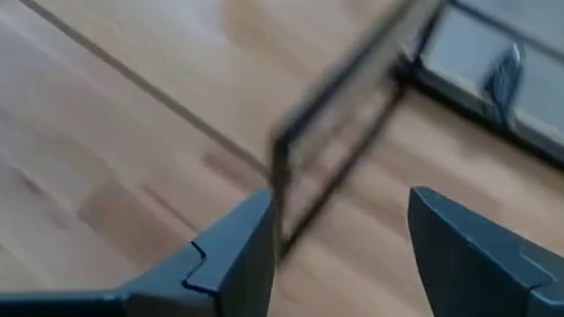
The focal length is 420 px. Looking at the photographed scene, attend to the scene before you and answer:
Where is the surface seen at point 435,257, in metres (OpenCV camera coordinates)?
(0.033, 0.021, 0.088)

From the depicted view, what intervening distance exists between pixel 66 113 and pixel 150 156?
85mm

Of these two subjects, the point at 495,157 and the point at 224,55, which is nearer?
the point at 224,55

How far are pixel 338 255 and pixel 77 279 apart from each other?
186 mm

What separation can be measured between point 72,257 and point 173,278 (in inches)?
11.31

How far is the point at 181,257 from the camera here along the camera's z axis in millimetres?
71

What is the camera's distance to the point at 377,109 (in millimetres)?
389

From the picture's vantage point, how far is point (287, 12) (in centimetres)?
23.8

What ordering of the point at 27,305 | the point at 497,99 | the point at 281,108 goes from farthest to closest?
the point at 497,99 → the point at 281,108 → the point at 27,305

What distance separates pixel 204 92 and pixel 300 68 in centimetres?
5.2

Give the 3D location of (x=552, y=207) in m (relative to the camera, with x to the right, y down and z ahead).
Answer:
(0.233, 0.042, 0.347)

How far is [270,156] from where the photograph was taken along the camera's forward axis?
19.1 centimetres

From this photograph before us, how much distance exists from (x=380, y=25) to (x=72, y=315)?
0.760 feet

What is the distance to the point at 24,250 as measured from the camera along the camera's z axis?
31.4 centimetres

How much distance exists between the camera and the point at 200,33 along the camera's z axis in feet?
0.747

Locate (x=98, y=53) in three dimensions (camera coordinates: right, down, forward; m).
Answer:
(-0.097, -0.056, 0.227)

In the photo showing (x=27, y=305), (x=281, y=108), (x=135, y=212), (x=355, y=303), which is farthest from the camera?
(x=135, y=212)

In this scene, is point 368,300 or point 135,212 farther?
point 135,212

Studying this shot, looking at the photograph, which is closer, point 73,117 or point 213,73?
point 213,73

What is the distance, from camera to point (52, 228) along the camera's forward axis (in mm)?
322

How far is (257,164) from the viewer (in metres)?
0.198

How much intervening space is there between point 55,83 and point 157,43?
0.689 feet

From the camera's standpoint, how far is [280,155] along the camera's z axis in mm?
187
